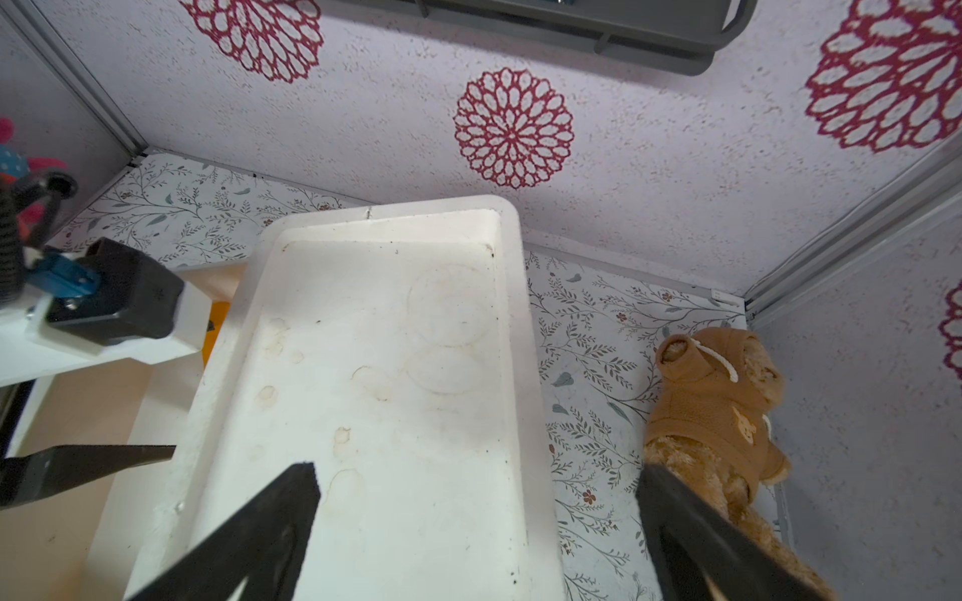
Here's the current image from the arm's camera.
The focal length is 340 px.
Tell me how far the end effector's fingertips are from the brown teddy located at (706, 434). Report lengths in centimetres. It measures 36.6 centimetres.
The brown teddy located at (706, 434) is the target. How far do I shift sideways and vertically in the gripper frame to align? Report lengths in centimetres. It's 24.0 centimetres right and 19.5 centimetres down in the gripper's frame.
